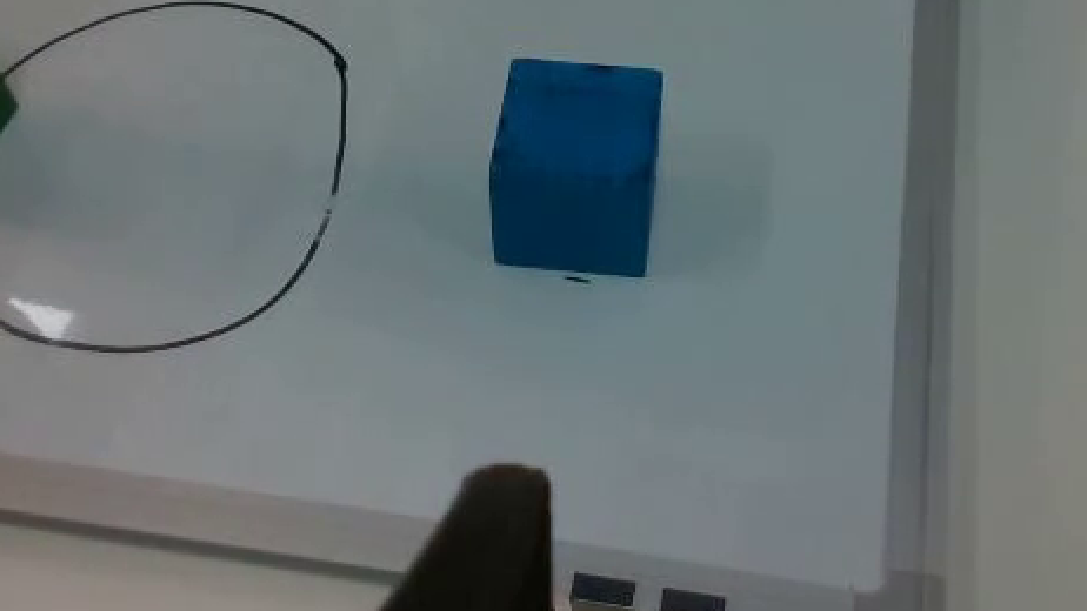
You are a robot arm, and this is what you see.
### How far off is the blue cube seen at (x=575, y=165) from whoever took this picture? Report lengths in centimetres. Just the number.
43.0

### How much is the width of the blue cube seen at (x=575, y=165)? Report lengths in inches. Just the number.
2.0

